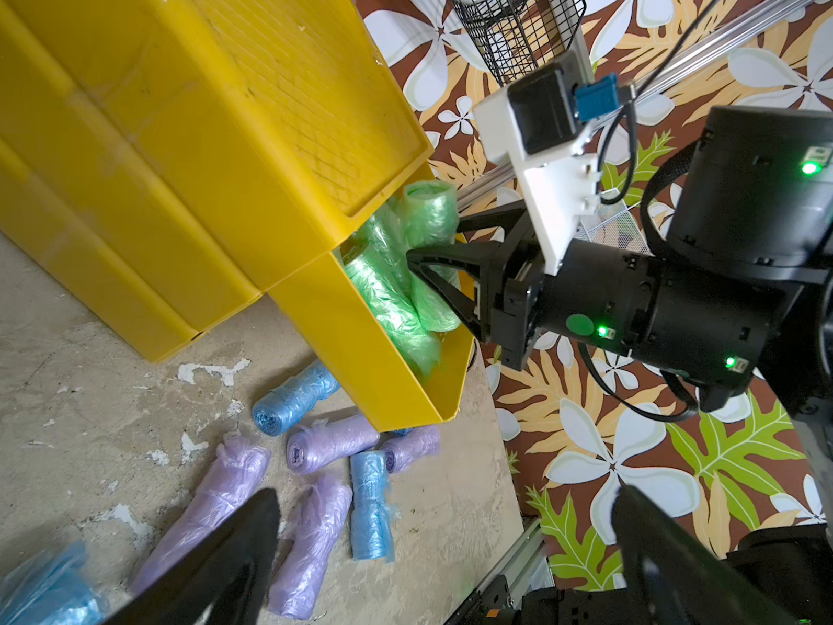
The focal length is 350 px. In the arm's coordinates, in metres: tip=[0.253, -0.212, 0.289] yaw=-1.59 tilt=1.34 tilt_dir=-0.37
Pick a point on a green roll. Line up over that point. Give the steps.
Green roll: at (366, 266)
Going straight down, the gripper lands at: (79, 568)
Gap right in the image ≈ 0.022 m
Gap up in the image ≈ 0.155 m
Image right, in the arm's axes = (cos(yaw), sin(yaw)) = (cos(-1.59), sin(-1.59)) = (-0.019, -1.000)
Image up, in the arm's axes = (-sin(yaw), cos(yaw)) = (1.000, -0.019)
Move = gap right × image right + gap up × image up = 0.022 × (-0.019, -1.000) + 0.155 × (1.000, -0.019) = (0.155, -0.025) m
Target = tip + move = (0.253, -0.212) + (0.155, -0.025) = (0.408, -0.237) m
Length of the move = √(0.155² + (-0.025)²) = 0.157 m
Lined up to begin with (within 0.02 m)? 0.157 ≥ 0.02, so no
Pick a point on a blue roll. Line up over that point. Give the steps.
Blue roll: at (285, 404)
Going straight down, the gripper lands at: (79, 568)
Gap right in the image ≈ 0.077 m
Gap up in the image ≈ 0.120 m
Image right, in the arm's axes = (cos(yaw), sin(yaw)) = (cos(-1.59), sin(-1.59)) = (-0.019, -1.000)
Image up, in the arm's axes = (-sin(yaw), cos(yaw)) = (1.000, -0.019)
Move = gap right × image right + gap up × image up = 0.077 × (-0.019, -1.000) + 0.120 × (1.000, -0.019) = (0.119, -0.079) m
Target = tip + move = (0.253, -0.212) + (0.119, -0.079) = (0.372, -0.291) m
Length of the move = √(0.119² + (-0.079)²) = 0.143 m
Lined up to begin with (within 0.02 m)? 0.143 ≥ 0.02, so no
